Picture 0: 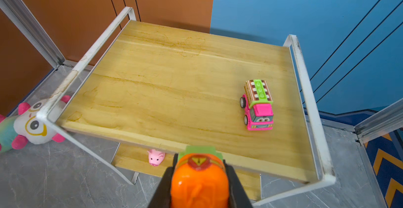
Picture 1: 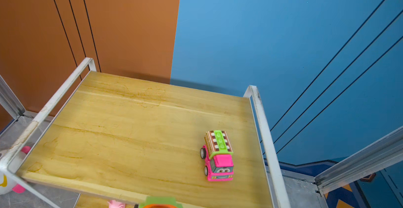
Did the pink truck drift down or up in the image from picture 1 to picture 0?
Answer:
Up.
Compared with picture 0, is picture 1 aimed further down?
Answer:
No.
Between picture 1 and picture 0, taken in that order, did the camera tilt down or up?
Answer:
Down.
